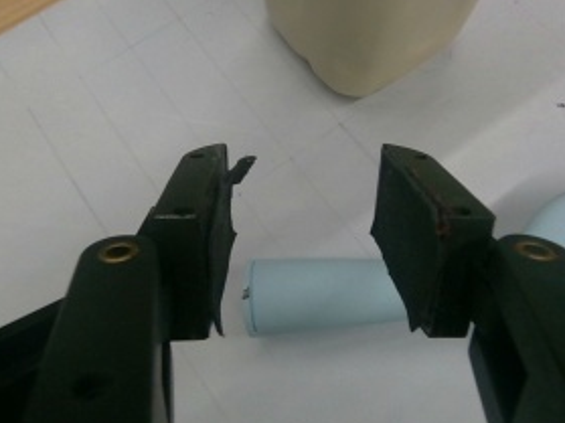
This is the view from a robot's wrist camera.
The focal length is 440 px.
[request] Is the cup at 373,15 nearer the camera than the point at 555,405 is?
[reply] No.
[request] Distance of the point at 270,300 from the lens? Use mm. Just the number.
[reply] 164
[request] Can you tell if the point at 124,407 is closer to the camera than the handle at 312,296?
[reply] Yes.
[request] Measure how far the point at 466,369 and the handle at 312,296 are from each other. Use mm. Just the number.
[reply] 76
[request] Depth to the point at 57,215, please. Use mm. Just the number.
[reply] 205
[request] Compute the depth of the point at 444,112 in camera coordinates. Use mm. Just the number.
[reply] 217
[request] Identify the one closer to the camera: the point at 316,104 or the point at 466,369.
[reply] point at 466,369
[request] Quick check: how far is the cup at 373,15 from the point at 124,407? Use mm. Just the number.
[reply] 150
